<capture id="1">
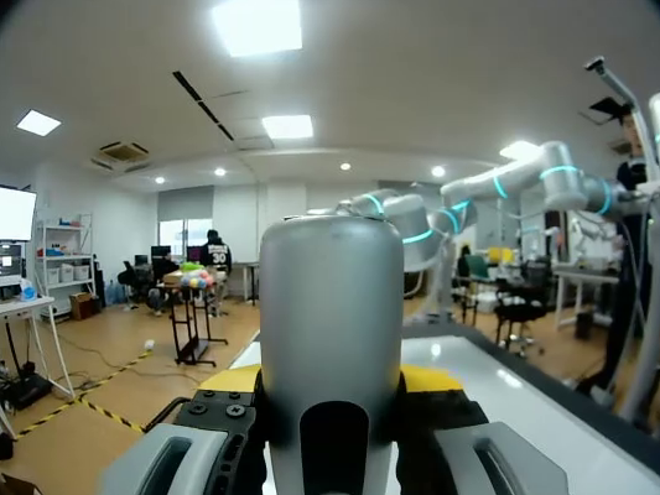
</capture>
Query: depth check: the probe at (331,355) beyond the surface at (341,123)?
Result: No.
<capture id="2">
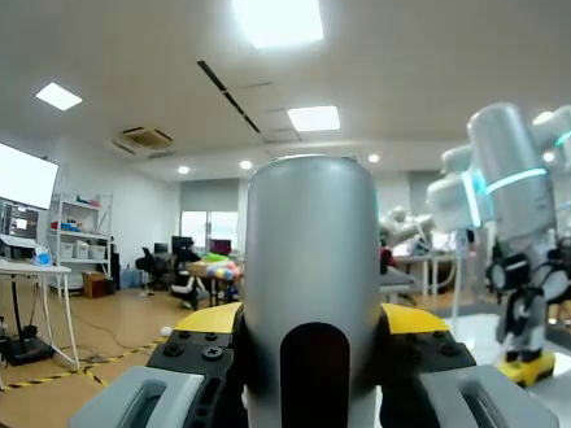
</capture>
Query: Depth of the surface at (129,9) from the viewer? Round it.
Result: 5 feet.
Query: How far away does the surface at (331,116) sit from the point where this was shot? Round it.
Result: 11 feet.
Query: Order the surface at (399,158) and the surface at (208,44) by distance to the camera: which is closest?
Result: The surface at (208,44).
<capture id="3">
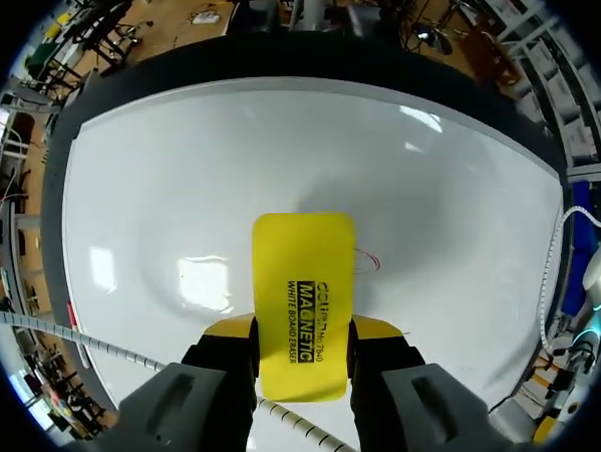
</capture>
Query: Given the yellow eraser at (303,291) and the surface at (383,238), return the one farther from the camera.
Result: The surface at (383,238).
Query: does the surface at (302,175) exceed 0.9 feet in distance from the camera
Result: No.
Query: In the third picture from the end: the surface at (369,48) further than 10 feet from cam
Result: No.
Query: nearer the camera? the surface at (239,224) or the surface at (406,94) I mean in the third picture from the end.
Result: The surface at (406,94).
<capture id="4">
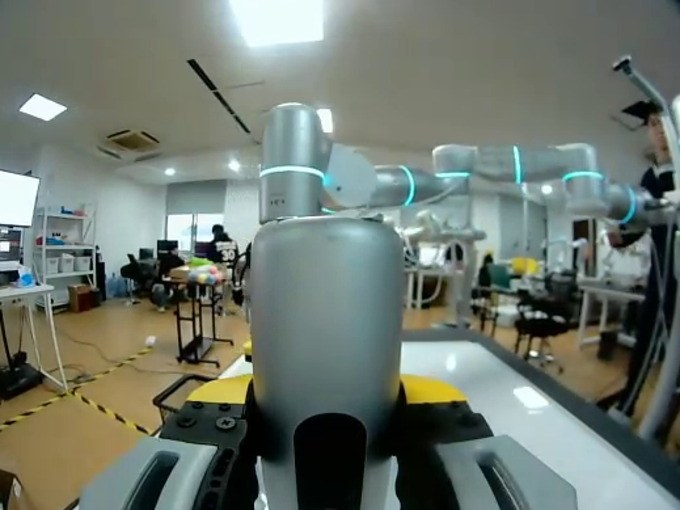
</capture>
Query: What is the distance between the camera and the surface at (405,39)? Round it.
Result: 5 feet.
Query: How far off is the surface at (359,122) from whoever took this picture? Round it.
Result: 11 feet.
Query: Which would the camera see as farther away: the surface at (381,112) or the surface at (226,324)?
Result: The surface at (226,324).
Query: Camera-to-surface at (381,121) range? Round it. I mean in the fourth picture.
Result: 10 feet.
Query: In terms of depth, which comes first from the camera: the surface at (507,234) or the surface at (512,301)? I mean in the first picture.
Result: The surface at (512,301).
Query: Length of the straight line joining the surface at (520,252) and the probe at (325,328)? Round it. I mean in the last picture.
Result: 18 feet.
